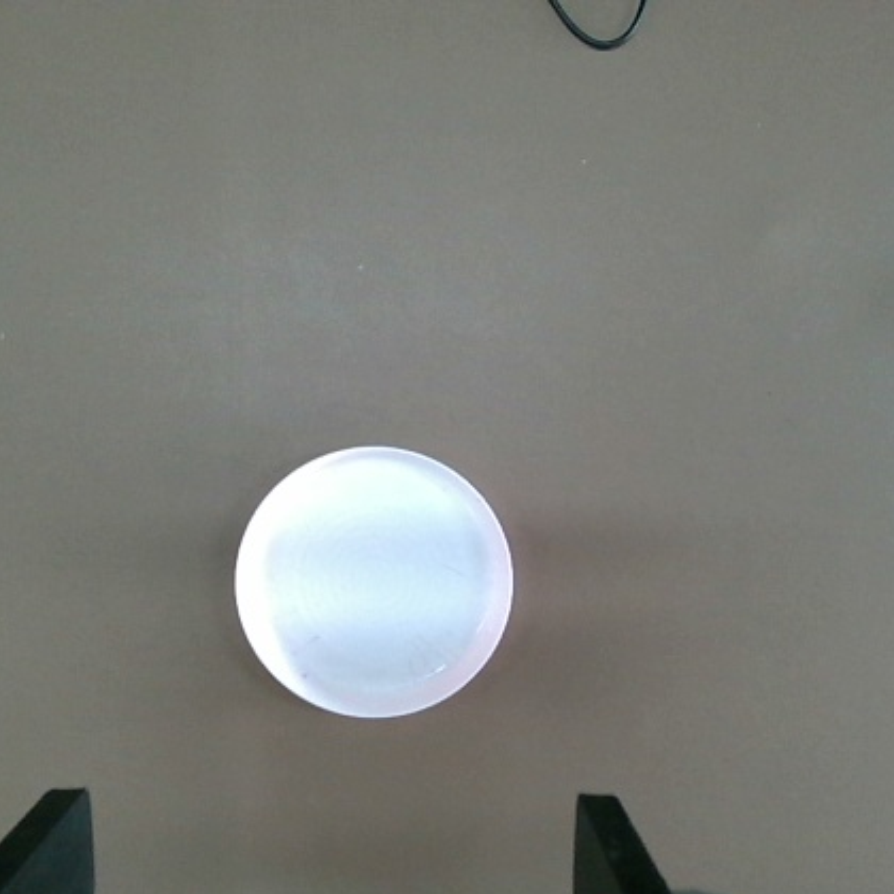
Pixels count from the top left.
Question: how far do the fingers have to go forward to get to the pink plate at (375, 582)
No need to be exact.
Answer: 39cm

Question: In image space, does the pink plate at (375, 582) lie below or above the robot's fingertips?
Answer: above

